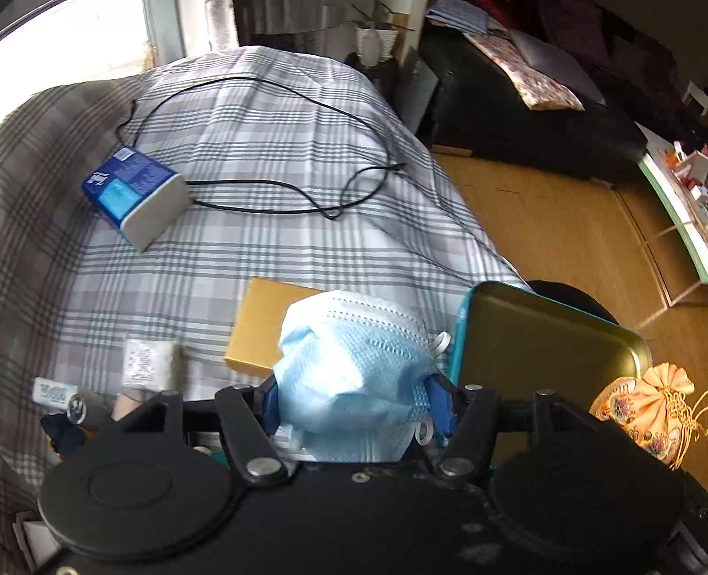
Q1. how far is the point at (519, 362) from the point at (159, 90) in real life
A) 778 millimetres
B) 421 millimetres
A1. A

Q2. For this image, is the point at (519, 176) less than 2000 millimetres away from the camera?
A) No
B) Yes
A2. B

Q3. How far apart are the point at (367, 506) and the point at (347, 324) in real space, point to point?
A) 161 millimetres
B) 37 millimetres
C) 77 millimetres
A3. C

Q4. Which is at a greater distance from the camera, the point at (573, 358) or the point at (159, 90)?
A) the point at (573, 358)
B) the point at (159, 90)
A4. B

